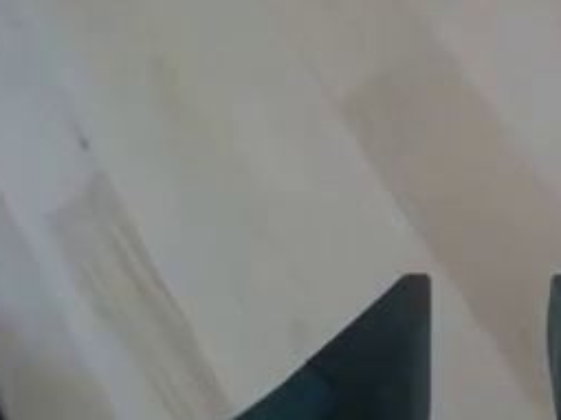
Weighing the spot at pixel (104, 359) against the spot at pixel (392, 67) for camera distance, the nearer is the spot at pixel (392, 67).
When the spot at pixel (489, 89) and the spot at pixel (155, 335) are compared by distance to the camera, the closer is the spot at pixel (489, 89).
Looking through the camera, the spot at pixel (40, 7) is about 33 cm away.
